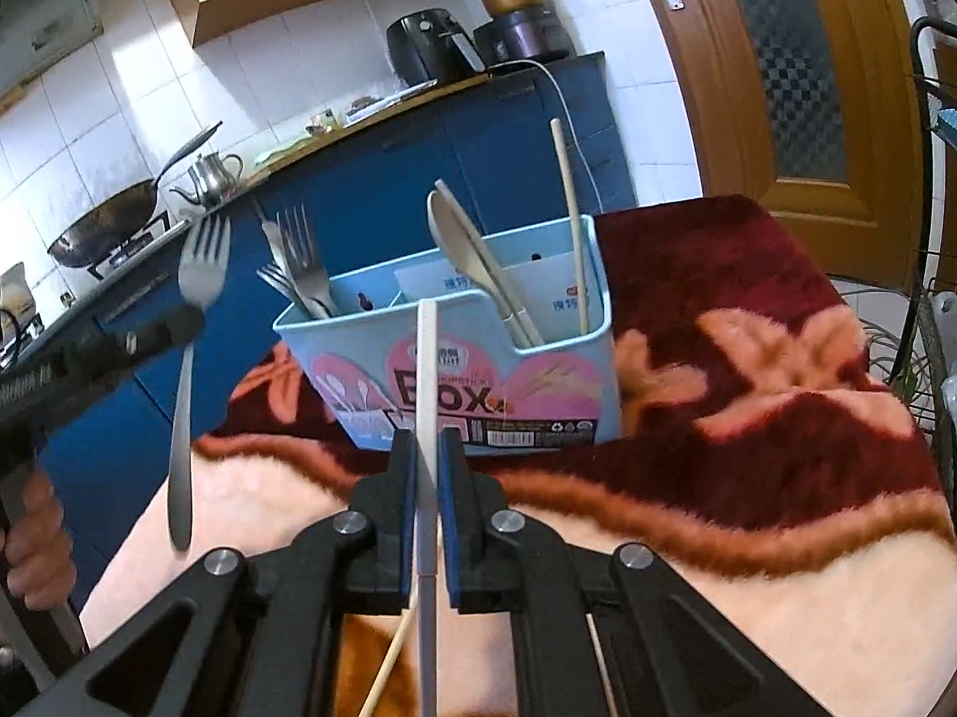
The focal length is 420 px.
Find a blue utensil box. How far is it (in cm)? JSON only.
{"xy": [551, 395], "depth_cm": 20.3}
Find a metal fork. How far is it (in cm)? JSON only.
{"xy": [202, 268], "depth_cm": 18.5}
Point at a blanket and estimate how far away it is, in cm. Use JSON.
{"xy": [753, 398], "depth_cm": 18.5}
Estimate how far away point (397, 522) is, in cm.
8.1
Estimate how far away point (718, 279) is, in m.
0.269
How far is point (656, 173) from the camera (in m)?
1.286
